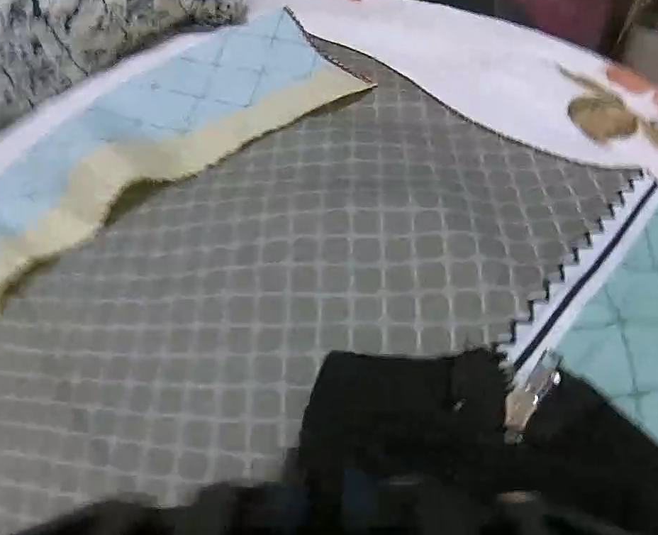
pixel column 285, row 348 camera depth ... 15.6 centimetres.
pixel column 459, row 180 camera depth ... 19.6 centimetres.
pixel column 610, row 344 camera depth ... 14.1 centimetres.
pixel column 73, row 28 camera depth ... 27.1 centimetres.
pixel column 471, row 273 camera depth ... 16.7 centimetres.
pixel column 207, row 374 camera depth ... 15.3 centimetres.
